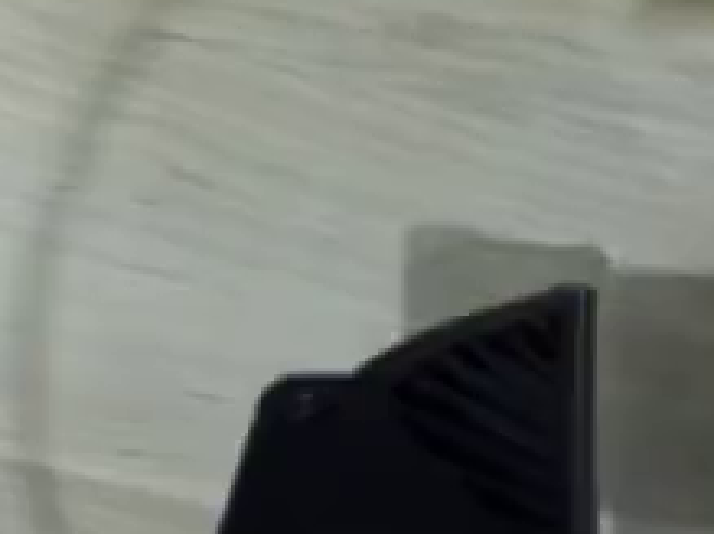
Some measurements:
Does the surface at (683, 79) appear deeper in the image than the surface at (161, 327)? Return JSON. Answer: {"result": false}
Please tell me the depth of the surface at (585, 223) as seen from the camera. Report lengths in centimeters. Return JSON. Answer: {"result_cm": 22.8}
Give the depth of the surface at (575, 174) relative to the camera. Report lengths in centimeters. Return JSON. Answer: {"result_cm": 22.8}
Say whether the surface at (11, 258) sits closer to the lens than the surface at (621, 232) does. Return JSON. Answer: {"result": false}
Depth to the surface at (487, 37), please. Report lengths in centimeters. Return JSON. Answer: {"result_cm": 23.1}
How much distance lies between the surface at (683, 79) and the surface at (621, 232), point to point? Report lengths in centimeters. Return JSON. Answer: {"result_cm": 3.2}
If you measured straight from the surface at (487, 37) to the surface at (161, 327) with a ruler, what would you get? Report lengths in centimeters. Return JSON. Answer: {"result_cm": 9.0}
